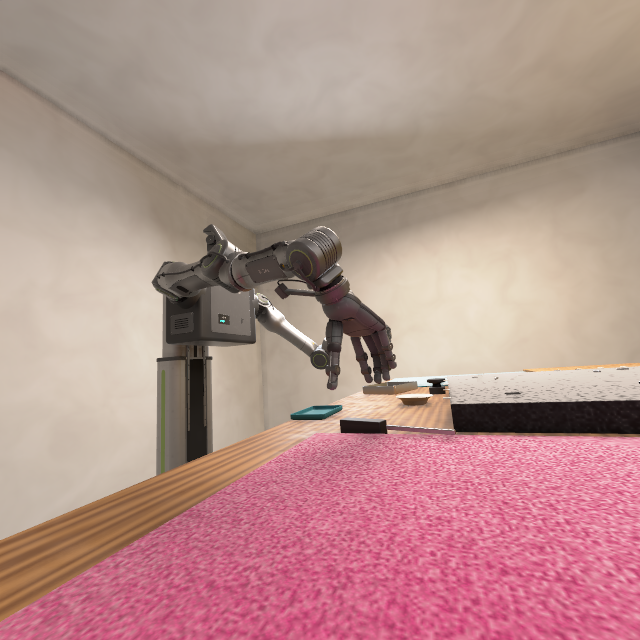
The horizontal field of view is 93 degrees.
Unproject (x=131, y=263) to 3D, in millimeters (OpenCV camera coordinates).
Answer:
(-1565, -469, 2511)

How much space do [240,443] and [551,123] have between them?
3.587 m

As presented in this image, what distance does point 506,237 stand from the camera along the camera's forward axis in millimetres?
3152

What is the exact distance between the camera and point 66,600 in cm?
18.3

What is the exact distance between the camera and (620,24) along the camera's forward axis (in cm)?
187.0

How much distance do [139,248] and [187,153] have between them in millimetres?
944

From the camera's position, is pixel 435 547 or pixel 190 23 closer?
pixel 435 547

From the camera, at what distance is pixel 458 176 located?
10.930 ft

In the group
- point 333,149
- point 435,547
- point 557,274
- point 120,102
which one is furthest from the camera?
point 557,274

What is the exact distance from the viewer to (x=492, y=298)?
3.138 m

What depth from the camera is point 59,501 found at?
6.117 feet

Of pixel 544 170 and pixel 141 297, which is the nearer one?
pixel 141 297

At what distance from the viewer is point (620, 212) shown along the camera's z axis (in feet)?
9.243

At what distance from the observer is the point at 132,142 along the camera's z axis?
251.1 centimetres

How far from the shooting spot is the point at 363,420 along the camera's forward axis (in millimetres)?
576

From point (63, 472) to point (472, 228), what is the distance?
4.052 m

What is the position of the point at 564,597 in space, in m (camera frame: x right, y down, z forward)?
(0.128, 0.145, 0.158)

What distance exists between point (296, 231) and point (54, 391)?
308.1cm

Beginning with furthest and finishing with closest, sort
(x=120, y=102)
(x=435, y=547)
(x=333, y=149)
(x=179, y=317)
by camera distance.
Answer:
(x=333, y=149) > (x=120, y=102) > (x=179, y=317) > (x=435, y=547)

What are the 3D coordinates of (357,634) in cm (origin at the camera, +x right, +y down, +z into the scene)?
(1.8, 15.1, 14.5)

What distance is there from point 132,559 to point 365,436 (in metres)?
0.382

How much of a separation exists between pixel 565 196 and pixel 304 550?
395.2 cm

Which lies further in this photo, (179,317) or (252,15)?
(252,15)
